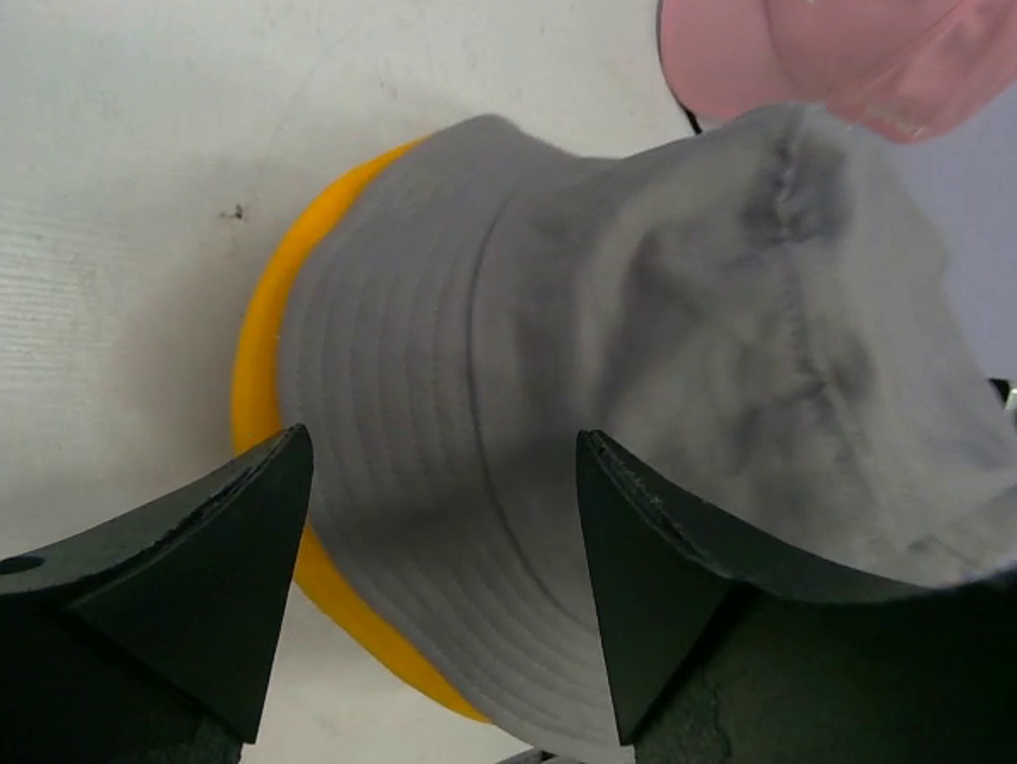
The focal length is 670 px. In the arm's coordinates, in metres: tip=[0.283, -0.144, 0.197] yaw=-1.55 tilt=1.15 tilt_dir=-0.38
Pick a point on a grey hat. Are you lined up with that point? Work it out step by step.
Grey hat: at (643, 338)
Where the gripper would land if it went straight down: (189, 436)
Error right in the image ~ 0.032 m
Error up in the image ~ 0.023 m
Image right, in the arm's axes = (cos(yaw), sin(yaw)) = (cos(-1.55), sin(-1.55)) = (0.021, -1.000)
Image up, in the arm's axes = (-sin(yaw), cos(yaw)) = (1.000, 0.021)
Move = error right * image right + error up * image up = 0.032 * (0.021, -1.000) + 0.023 * (1.000, 0.021) = (0.024, -0.032) m
Target = tip + move = (0.283, -0.144) + (0.024, -0.032) = (0.307, -0.176) m
Length of the move = sqrt(0.024**2 + (-0.032)**2) = 0.040 m
Lined up (within 0.02 m)? 0.040 >= 0.02, so no
